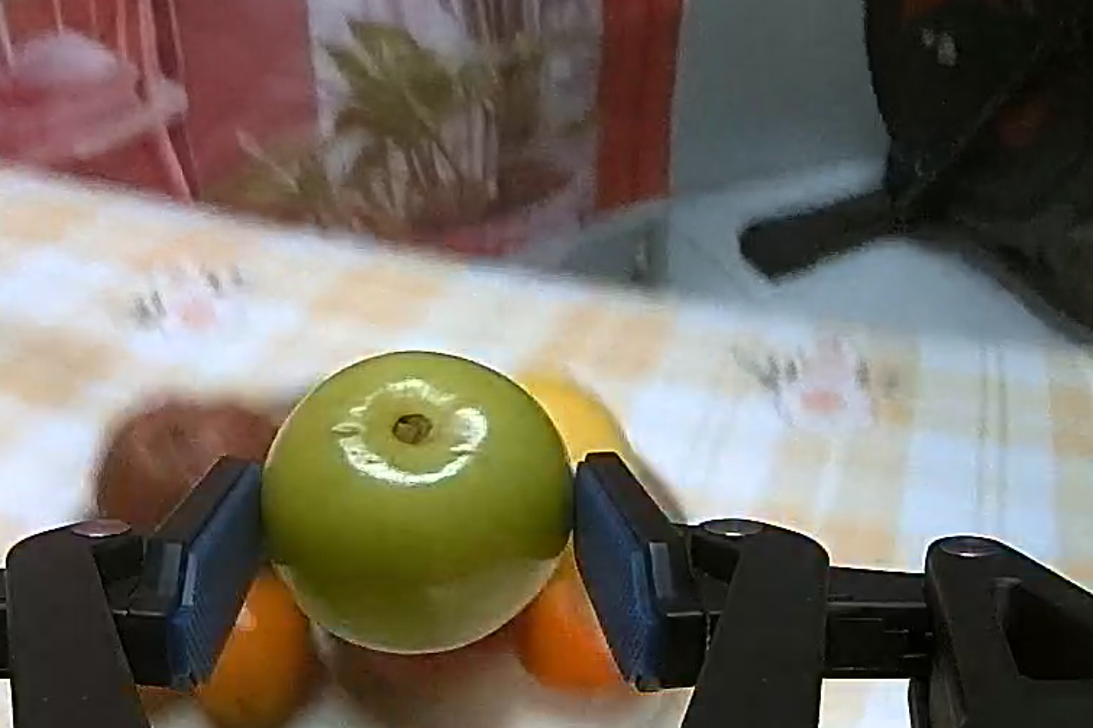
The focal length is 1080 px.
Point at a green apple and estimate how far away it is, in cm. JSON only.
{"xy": [414, 504], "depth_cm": 12.9}
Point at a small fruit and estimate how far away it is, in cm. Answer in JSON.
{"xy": [269, 667], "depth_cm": 26.8}
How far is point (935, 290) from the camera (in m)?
1.29
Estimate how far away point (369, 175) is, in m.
0.95
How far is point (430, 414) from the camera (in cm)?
13.5
